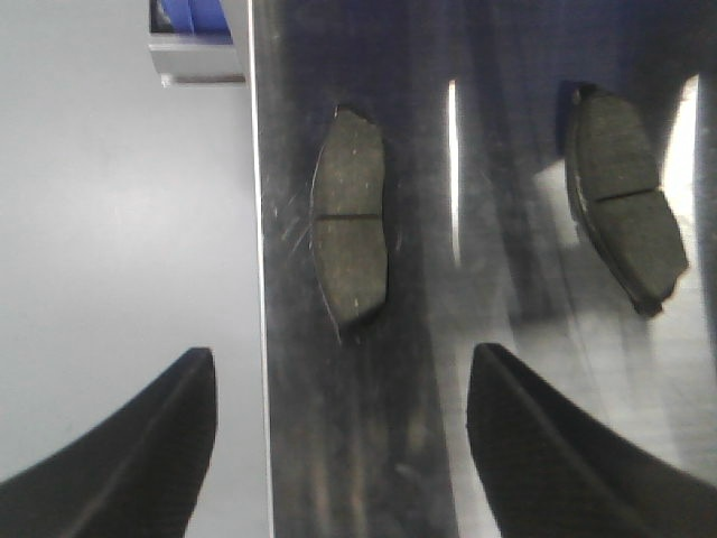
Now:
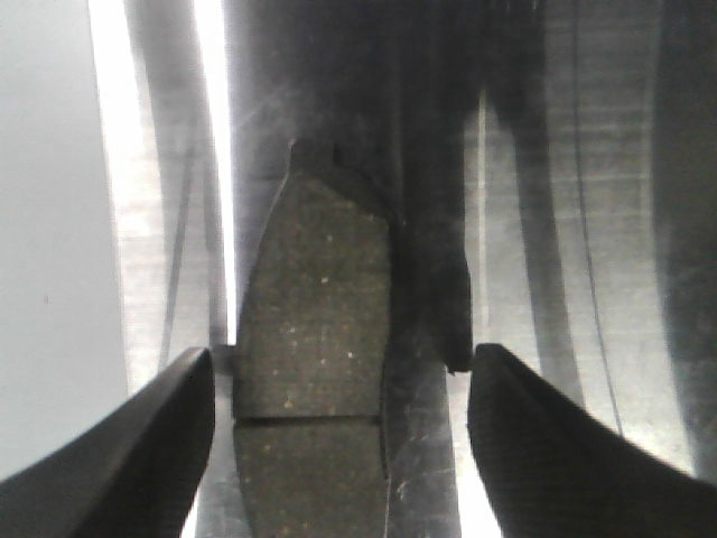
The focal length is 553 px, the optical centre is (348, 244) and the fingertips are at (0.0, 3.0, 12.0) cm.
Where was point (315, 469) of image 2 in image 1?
[352, 239]
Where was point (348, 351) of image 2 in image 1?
[365, 183]
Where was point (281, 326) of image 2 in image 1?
[335, 172]
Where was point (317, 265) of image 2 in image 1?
[350, 145]
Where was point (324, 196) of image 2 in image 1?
[353, 117]
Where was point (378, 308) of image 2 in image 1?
[378, 164]
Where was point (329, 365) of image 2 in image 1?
[357, 190]
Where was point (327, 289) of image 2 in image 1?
[355, 156]
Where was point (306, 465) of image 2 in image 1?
[348, 238]
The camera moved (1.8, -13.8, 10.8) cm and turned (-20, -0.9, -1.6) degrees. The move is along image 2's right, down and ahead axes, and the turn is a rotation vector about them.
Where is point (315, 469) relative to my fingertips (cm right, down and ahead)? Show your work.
Match in image 1: (352, 239)
Lens distortion: small
With the camera's turn undone = (352, 239) rotated by (20, 0.9, 1.6) degrees = (364, 37)
Shift in y = 37 − 469 = -432 px
Pixels from centre = 37 − 244 = -207 px
Depth = (focal length × move down − pixels from centre × move ahead) / shift = (553 × (-13.8) − (-207) × 10.8) / (-432) = (-7631.4 − (-2235.6)) / (-432) = -5395.8 / (-432) = 12.5 cm
Right of the camera = (x − centre x) × depth / focal length = (315 − 348) × 12.5 / 553 = -0.7 cm
Down from the camera = (y − centre y) × depth / focal length = (469 − 244) × 12.5 / 553 = 5.1 cm
From the fingertips = (right, down, depth) − fingertips = (-0.7, 5.1, 12.5) − (0.0, 3.0, 12.0) = (-0.7, 2.1, 0.5) cm
Is that point where the fingertips would close? no
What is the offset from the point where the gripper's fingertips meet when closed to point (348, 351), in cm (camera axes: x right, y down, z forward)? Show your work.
Match in image 1: (365, 183)
Lens distortion: small
With the camera's turn undone = (365, 183) rotated by (20, 0.9, 1.6) degrees = (381, -29)
Shift in y = -29 − 351 = -380 px
Pixels from centre = -29 − 244 = -273 px
Depth = (focal length × move down − pixels from centre × move ahead) / shift = (553 × (-13.8) − (-273) × 10.8) / (-380) = (-7631.4 − (-2948.4)) / (-380) = -4683 / (-380) = 12.3 cm
Right of the camera = (x − centre x) × depth / focal length = (348 − 348) × 12.3 / 553 = 0.0 cm
Down from the camera = (y − centre y) × depth / focal length = (351 − 244) × 12.3 / 553 = 2.4 cm
From the fingertips = (right, down, depth) − fingertips = (0.0, 2.4, 12.3) − (0.0, 3.0, 12.0) = (0.0, -0.6, 0.3) cm
Is that point where the fingertips would close? yes
